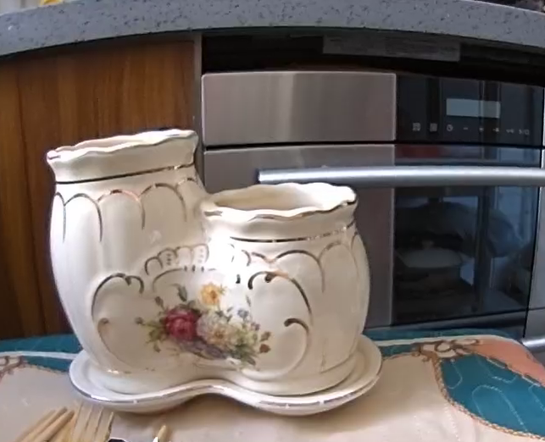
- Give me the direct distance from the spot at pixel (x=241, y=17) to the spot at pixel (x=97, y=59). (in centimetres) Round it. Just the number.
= 15
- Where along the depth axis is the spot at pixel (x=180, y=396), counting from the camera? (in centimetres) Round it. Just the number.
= 26
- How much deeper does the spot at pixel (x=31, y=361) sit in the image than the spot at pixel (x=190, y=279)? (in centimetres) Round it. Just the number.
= 9
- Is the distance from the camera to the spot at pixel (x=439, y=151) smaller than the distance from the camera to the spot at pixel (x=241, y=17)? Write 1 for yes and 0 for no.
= 0
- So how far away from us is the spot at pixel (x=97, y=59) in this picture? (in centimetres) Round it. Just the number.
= 49
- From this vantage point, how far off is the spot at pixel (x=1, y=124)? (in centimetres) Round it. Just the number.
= 49
